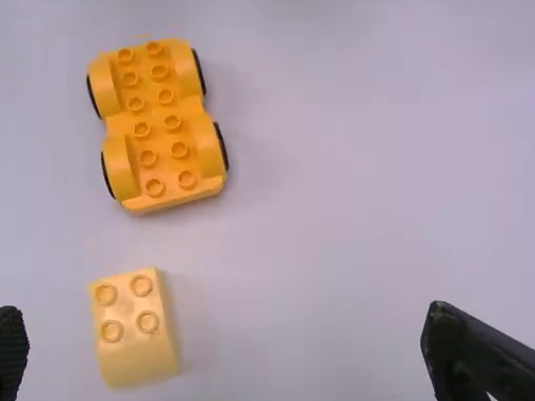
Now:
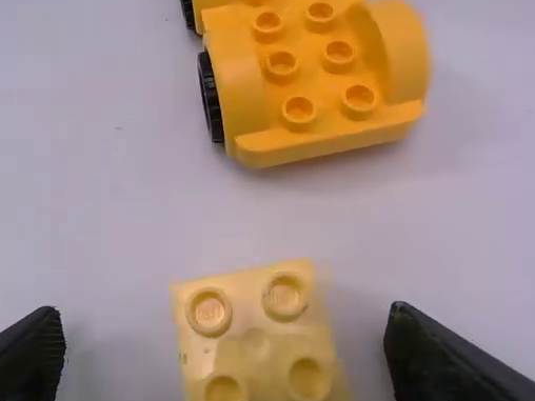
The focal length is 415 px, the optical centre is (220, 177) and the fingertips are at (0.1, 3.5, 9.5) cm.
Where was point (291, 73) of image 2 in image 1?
[151, 163]
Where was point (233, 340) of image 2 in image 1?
[116, 306]
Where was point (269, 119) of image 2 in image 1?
[139, 191]
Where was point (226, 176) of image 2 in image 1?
[122, 217]
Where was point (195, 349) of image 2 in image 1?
[98, 311]
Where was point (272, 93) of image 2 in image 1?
[141, 174]
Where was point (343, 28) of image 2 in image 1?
[183, 132]
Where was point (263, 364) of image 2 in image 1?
[129, 315]
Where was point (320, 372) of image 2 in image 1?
[153, 317]
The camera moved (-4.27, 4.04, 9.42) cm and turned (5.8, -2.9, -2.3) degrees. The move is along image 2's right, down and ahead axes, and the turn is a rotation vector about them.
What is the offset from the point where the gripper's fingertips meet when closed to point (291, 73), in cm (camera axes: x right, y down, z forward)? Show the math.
Match in image 1: (151, 163)
Lens distortion: small
With the camera's turn undone = (151, 163) rotated by (-5.8, 2.9, 2.3) degrees = (172, 203)
Parallax in y = 203 − 73 = 130 px
Pixels from centre = 203 − 177 = 26 px
Depth = (focal length × move down − pixels from centre × move ahead) / parallax = (415 × 4.04 − 26 × 9.42) / 130 = (1676.6 − 244.92) / 130 = 1431.68 / 130 = 11.0 cm
Right of the camera = (x − centre x) × depth / focal length = (291 − 220) × 11.0 / 415 = 1.9 cm
Down from the camera = (y − centre y) × depth / focal length = (73 − 177) × 11.0 / 415 = -2.8 cm
From the fingertips = (right, down, depth) − fingertips = (1.9, -2.8, 11.0) − (0.1, 3.5, 9.5) = (1.8, -6.3, 1.5) cm
Between the fingers? no
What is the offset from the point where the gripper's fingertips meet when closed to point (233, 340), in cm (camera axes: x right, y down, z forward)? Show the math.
Match in image 1: (116, 306)
Lens distortion: small
With the camera's turn undone = (116, 306) rotated by (-5.8, 2.9, 2.3) degrees = (129, 348)
Parallax in x = 129 − 233 = -104 px
Pixels from centre = 129 − 220 = -91 px
Depth = (focal length × move right − pixels from centre × move ahead) / parallax = (415 × (-4.27) − (-91) × 9.42) / (-104) = (-1772.05 − (-857.22)) / (-104) = -914.83 / (-104) = 8.8 cm
Right of the camera = (x − centre x) × depth / focal length = (233 − 220) × 8.8 / 415 = 0.3 cm
Down from the camera = (y − centre y) × depth / focal length = (340 − 177) × 8.8 / 415 = 3.5 cm
From the fingertips = (right, down, depth) − fingertips = (0.3, 3.5, 8.8) − (0.1, 3.5, 9.5) = (0.2, 0.0, -0.7) cm
Between the fingers? yes
